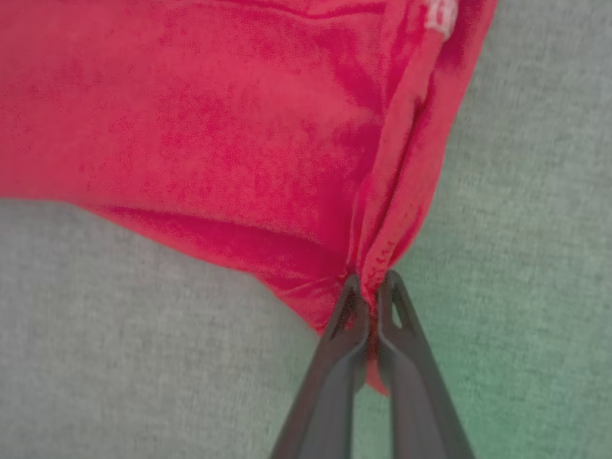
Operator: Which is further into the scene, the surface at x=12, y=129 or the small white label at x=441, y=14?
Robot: the surface at x=12, y=129
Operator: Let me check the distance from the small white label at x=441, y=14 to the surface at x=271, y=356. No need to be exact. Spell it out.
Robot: eleven centimetres
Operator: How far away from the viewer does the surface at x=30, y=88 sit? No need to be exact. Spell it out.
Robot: eleven centimetres
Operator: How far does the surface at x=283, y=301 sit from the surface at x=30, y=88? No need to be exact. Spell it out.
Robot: ten centimetres
